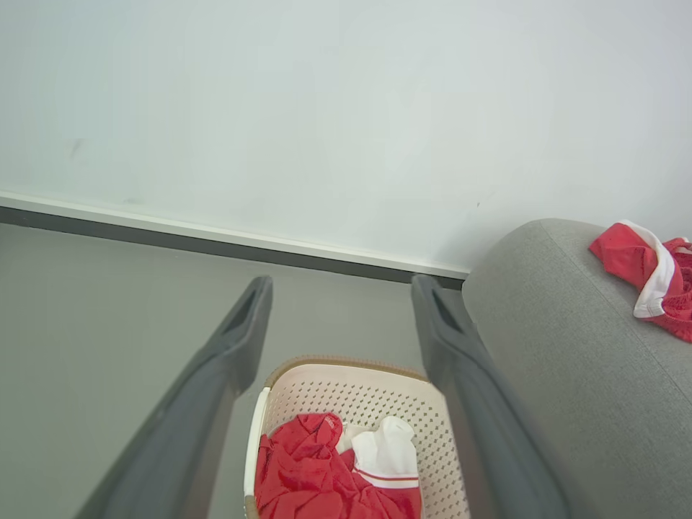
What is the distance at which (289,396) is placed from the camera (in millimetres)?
483

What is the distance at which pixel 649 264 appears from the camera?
466mm

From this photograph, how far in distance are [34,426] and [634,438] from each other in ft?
2.476

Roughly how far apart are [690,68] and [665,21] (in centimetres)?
12.2

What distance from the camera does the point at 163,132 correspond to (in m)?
0.570

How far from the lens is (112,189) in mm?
617

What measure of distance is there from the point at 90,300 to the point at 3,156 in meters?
0.279

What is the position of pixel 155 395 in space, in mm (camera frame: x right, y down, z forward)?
(-285, 204, 502)

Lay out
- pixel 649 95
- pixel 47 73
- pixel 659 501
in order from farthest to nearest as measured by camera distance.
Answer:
pixel 649 95, pixel 47 73, pixel 659 501

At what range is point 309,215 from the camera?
2.340ft

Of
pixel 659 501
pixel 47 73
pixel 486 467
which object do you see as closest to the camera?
pixel 486 467

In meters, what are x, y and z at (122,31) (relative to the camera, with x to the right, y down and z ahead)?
(-0.311, -0.319, 0.476)

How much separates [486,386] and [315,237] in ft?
2.255

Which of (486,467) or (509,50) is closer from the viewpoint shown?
(486,467)

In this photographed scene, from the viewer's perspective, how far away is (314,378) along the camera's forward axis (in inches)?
18.80

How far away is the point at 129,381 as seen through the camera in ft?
1.650

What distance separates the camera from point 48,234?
2.084 ft

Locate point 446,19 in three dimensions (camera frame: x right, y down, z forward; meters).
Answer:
(0.151, -0.359, 0.528)

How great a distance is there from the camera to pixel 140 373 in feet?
1.700

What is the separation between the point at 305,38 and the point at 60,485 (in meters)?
0.678

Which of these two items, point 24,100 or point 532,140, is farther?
point 532,140

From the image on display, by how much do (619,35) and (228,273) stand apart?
81.8cm

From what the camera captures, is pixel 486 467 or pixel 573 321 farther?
pixel 573 321
